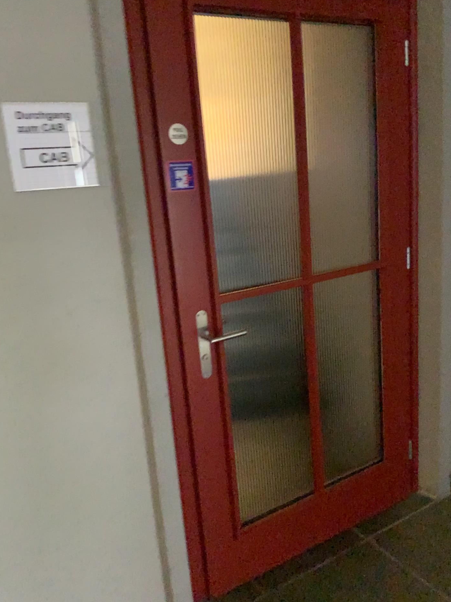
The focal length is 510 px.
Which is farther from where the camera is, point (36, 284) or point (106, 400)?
point (106, 400)

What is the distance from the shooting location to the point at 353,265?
89.5 inches

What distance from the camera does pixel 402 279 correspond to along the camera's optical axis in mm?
2125

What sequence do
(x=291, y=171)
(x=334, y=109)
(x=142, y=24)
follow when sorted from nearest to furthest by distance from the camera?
(x=142, y=24), (x=291, y=171), (x=334, y=109)

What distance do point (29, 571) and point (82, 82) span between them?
1.35 m

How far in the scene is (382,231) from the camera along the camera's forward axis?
2050 mm

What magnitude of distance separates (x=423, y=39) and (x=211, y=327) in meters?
1.36

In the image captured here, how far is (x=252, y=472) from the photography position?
1882 millimetres

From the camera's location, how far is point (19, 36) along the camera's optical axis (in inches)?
48.0

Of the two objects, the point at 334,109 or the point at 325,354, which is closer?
the point at 334,109

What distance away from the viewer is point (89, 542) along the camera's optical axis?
1531 millimetres

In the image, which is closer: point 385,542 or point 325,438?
point 385,542

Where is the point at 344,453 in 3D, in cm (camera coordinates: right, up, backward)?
(61, -77, -261)

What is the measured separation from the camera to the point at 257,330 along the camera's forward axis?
1818mm

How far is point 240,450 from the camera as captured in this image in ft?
6.03

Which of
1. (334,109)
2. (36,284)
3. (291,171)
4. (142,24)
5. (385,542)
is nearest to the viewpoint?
(36,284)

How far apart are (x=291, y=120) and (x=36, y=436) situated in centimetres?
128

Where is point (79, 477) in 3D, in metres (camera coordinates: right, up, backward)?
(-0.42, -0.51, -1.48)

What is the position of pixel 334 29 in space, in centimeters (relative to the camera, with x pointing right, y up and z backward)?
(46, 114, -212)

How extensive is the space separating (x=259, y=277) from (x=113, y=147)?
0.67 meters

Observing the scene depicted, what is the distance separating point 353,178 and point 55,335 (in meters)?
1.51

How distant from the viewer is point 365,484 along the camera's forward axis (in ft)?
7.27

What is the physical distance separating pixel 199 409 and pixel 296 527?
0.71 metres
